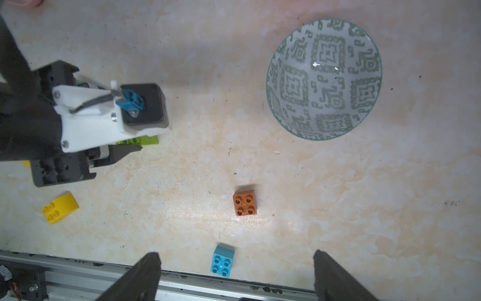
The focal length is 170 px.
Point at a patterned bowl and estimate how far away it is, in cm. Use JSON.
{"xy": [324, 78], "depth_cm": 21.0}
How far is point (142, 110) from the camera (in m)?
0.14
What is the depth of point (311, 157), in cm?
24.0
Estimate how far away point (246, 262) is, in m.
0.28
